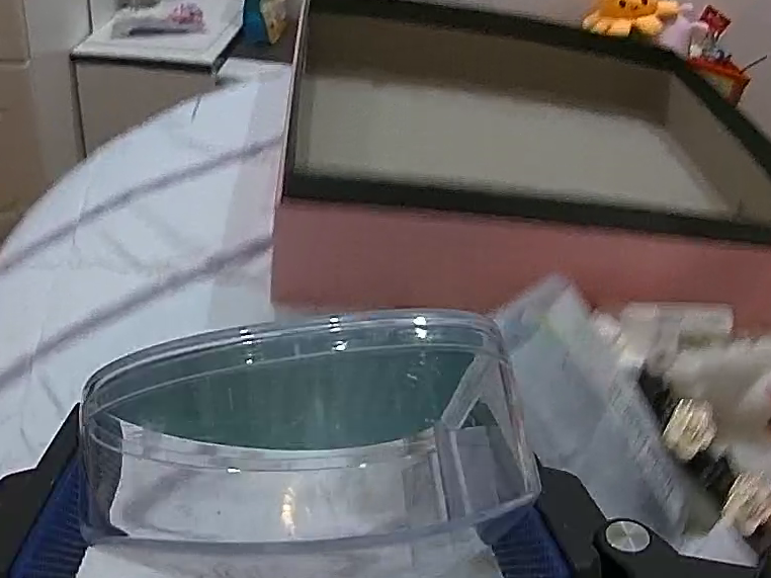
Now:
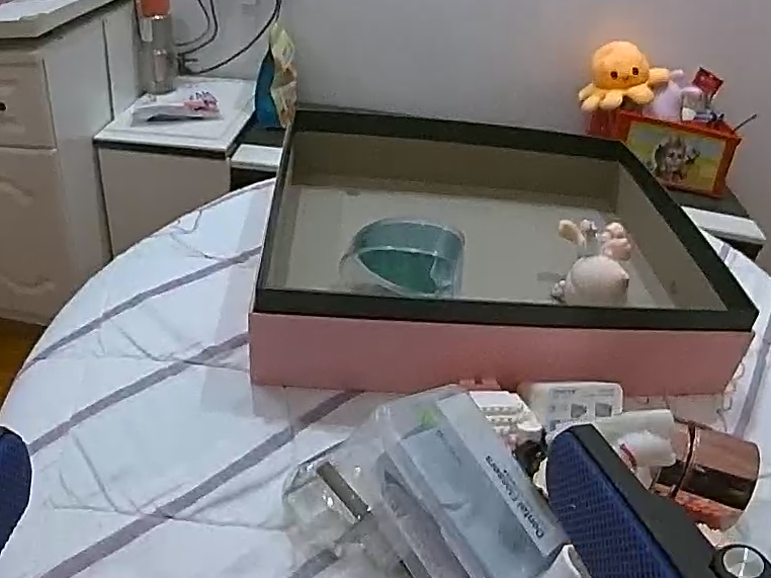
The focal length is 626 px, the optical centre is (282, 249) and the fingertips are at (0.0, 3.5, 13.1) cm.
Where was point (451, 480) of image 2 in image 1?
[564, 418]
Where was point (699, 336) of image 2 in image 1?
out of view
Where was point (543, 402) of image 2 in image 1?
[643, 329]
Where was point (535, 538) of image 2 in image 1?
[664, 496]
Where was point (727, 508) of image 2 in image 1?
out of view
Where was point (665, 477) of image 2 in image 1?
out of view
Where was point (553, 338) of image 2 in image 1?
[642, 252]
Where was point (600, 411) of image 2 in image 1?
[711, 343]
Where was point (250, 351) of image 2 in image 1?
[272, 258]
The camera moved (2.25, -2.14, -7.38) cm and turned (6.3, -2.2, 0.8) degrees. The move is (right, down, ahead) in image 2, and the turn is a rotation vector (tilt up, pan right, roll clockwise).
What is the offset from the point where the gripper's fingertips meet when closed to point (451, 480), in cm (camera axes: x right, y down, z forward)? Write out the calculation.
Match in image 1: (564, 418)
Lens distortion: too large to triangulate
Depth: about 21.3 cm
Right of the camera: about 6.2 cm
Down from the camera: about 8.5 cm
Offset = (right, down, depth) - fingertips = (6.2, 8.5, 21.3) - (0.0, 3.5, 13.1) = (6.2, 5.0, 8.2) cm
Would closing now pinch that exact spot? no
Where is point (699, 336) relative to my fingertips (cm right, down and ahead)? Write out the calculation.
Match in image 1: out of view, so can't triangulate
Depth: about 27.7 cm
Right of the camera: about 22.3 cm
Down from the camera: about 4.6 cm
Offset = (right, down, depth) - fingertips = (22.3, 4.6, 27.7) - (0.0, 3.5, 13.1) = (22.3, 1.1, 14.6) cm
Would closing now pinch that exact spot? no
